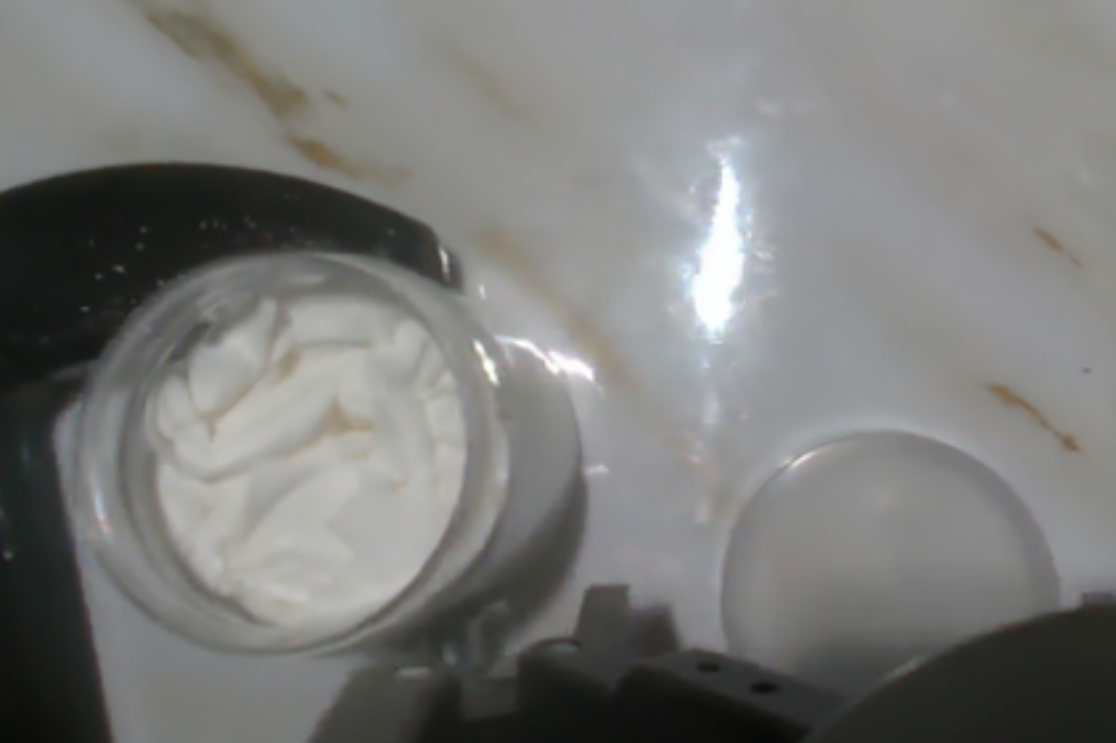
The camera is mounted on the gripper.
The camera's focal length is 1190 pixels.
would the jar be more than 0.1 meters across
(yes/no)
no
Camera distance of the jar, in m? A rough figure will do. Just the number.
0.21
